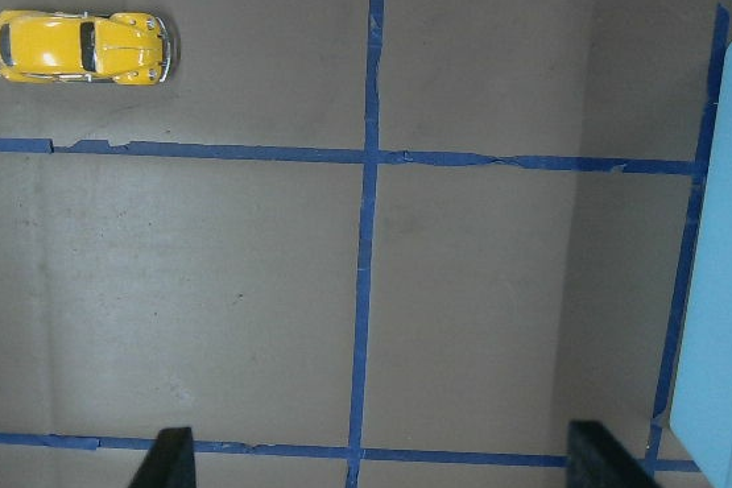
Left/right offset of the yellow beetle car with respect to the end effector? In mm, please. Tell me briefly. Something like 209 millimeters to the left.
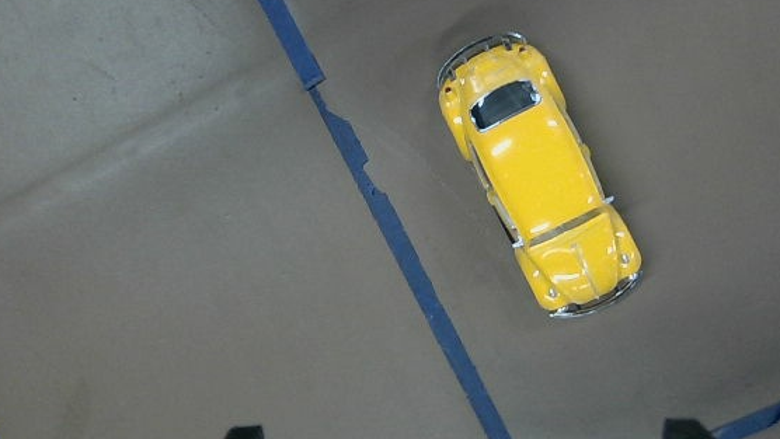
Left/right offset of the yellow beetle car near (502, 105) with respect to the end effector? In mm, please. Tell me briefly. Something like 24 millimeters to the right.
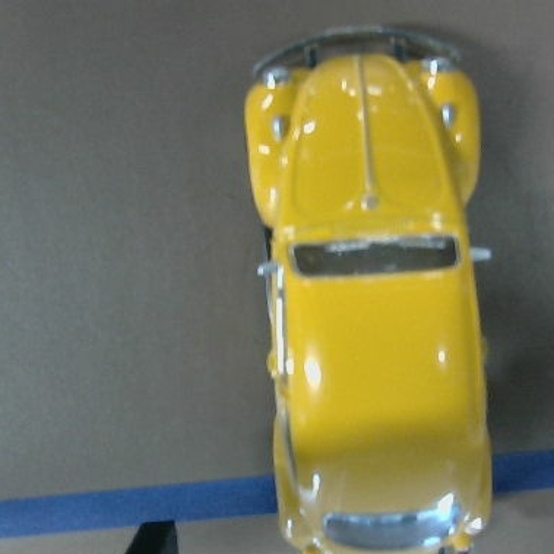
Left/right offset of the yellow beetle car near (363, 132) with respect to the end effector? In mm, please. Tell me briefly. Something like 5 millimeters to the left.
